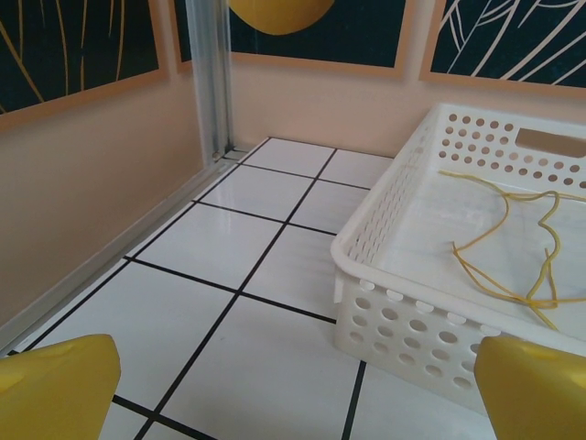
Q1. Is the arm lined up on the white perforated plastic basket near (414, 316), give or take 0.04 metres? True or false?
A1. false

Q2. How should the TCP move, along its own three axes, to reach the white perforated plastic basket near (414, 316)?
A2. right: 0.059 metres, down: 0.048 metres and forward: 0.070 metres

